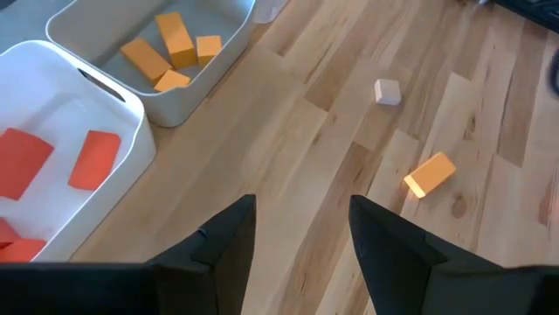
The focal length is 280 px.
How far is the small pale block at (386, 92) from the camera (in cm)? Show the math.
Physical span ≈ 3.4 cm
Edges: (375, 92), (400, 92)
Span in the image = 400 − 375 = 25 px
Distance = focal length × physical span / span in the image = 280 × 3.4 / 25 = 38.1 cm
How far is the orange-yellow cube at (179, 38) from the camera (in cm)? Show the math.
Physical span ≈ 2.9 cm
Edges: (165, 43), (188, 35)
Span in the image = √((188 − 165)² + (43 − 35)²) = 24 px
Distance = focal length × physical span / span in the image = 280 × 2.9 / 24 = 33.8 cm
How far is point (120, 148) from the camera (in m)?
0.307
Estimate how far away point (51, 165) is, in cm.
29.1
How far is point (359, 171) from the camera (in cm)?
34.0
